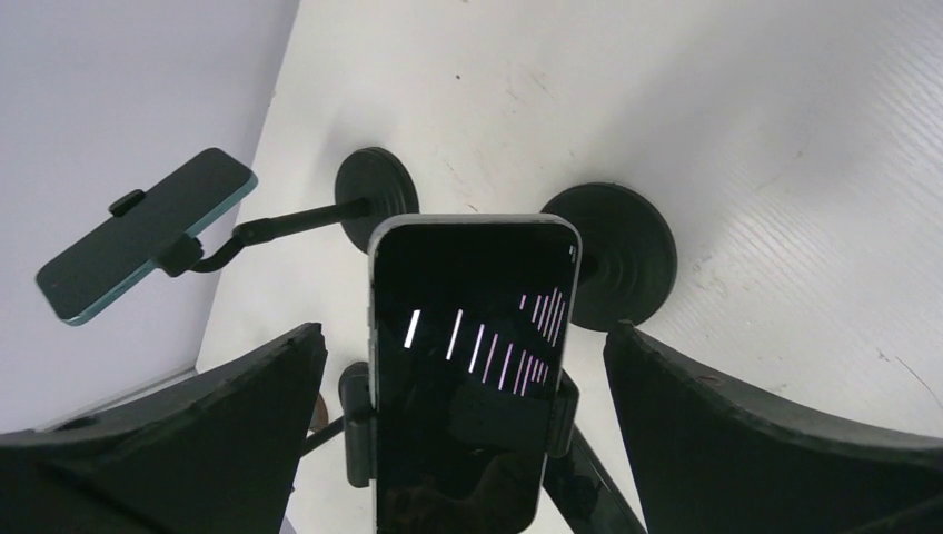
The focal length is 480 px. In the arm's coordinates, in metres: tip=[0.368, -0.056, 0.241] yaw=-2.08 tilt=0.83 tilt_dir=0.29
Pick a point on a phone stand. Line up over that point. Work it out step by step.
Phone stand: pixel (552, 444)
Where the gripper would land: (507, 306)
Offset right in the picture ≈ 0.012 m
Offset up in the picture ≈ -0.063 m
Picture right, in the arm's axes = (cos(yaw), sin(yaw)) = (cos(-2.08), sin(-2.08)) = (-0.487, -0.873)
Picture up, in the arm's axes = (-sin(yaw), cos(yaw)) = (0.873, -0.487)
Move = offset right × picture right + offset up × picture up = 0.012 × (-0.487, -0.873) + (-0.063) × (0.873, -0.487) = (-0.061, 0.020) m
Goal = tip + move = (0.368, -0.056) + (-0.061, 0.020) = (0.307, -0.036) m
Distance to move = √((-0.061)² + 0.020²) = 0.064 m
Lined up before moving (within 0.02 m)? 0.064 ≥ 0.02, so no
